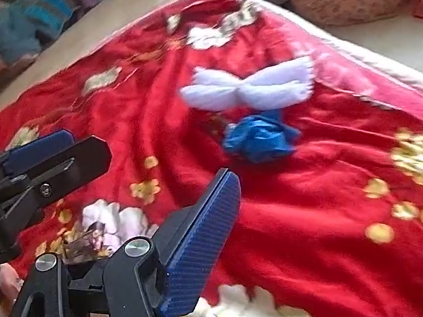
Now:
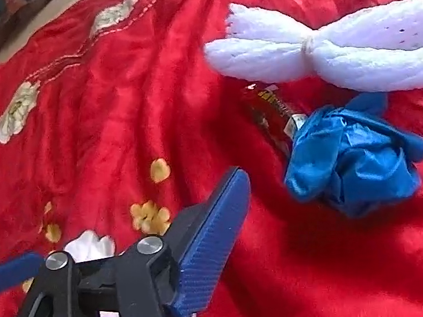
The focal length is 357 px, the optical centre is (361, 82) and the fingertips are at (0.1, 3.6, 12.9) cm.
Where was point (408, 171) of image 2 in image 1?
[285, 141]
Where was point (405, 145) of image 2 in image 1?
[285, 130]
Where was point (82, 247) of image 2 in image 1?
[96, 209]
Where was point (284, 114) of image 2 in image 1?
[224, 124]
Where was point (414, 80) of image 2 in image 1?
[287, 99]
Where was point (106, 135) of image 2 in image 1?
[112, 148]
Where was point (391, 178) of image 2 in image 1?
[273, 138]
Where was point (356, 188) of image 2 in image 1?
[256, 145]
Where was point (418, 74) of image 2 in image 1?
[289, 95]
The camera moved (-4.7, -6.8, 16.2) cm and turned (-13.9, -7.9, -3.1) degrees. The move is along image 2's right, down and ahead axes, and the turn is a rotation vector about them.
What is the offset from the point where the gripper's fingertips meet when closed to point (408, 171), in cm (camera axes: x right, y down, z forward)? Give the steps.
In image 1: (285, 141)
Lens distortion: small
With the camera's turn undone = (285, 141) rotated by (13.9, 7.9, 3.1) degrees = (335, 51)
Disparity in y = 51 - 171 = -120 px
Pixels from centre = 51 - 82 = -31 px
Depth = (focal length * move down - pixels from centre * move ahead) / disparity = (357 * (-6.8) - (-31) * 16.2) / (-120) = (-2427.6 - (-502.2)) / (-120) = -1925.4 / (-120) = 16.0 cm
Right of the camera = (x - centre x) * depth / focal length = (408 - 361) * 16.0 / 357 = 2.1 cm
Down from the camera = (y - centre y) * depth / focal length = (171 - 82) * 16.0 / 357 = 4.0 cm
From the fingertips = (right, down, depth) - fingertips = (2.1, 4.0, 16.0) - (0.1, 3.6, 12.9) = (2.0, 0.4, 3.1) cm
If I closed now, would that point be between the fingertips? no
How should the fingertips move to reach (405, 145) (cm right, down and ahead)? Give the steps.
In image 1: (285, 130)
Lens distortion: small
With the camera's turn undone = (285, 130) rotated by (13.9, 7.9, 3.1) degrees = (336, 40)
Disparity in y = 40 - 145 = -105 px
Pixels from centre = 40 - 82 = -42 px
Depth = (focal length * move down - pixels from centre * move ahead) / disparity = (357 * (-6.8) - (-42) * 16.2) / (-105) = (-2427.6 - (-680.4)) / (-105) = -1747.2 / (-105) = 16.6 cm
Right of the camera = (x - centre x) * depth / focal length = (405 - 361) * 16.6 / 357 = 2.0 cm
Down from the camera = (y - centre y) * depth / focal length = (145 - 82) * 16.6 / 357 = 2.9 cm
From the fingertips = (right, down, depth) - fingertips = (2.0, 2.9, 16.6) - (0.1, 3.6, 12.9) = (1.9, -0.7, 3.7) cm
If I closed now, would that point be between the fingertips? no
